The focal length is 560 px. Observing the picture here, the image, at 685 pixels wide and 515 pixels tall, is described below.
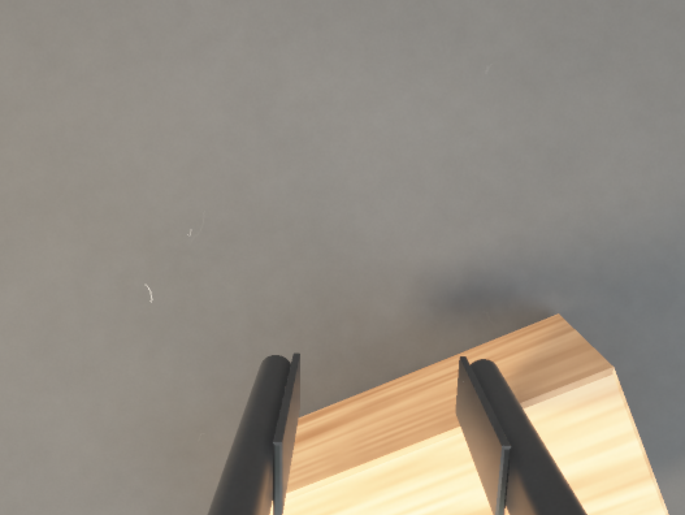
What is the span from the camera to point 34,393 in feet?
0.652

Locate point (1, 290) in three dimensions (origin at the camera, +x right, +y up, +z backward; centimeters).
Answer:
(-11.4, -1.1, -19.0)

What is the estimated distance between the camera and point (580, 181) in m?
0.174

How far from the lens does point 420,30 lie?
0.545 feet

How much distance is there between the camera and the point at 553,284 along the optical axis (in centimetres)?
18.2

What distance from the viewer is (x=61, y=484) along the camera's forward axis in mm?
207

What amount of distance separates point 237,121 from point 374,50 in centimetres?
4.8

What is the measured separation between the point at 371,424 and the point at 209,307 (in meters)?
0.066

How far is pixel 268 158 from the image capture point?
0.177 meters

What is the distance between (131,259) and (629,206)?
162 millimetres

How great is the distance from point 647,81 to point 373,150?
0.086 meters

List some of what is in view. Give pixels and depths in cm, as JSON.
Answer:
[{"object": "block", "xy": [424, 493], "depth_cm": 15.2}]

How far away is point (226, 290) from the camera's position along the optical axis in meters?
0.187

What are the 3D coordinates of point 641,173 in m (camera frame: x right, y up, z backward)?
(0.094, 0.026, -0.173)

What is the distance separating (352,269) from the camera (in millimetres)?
184
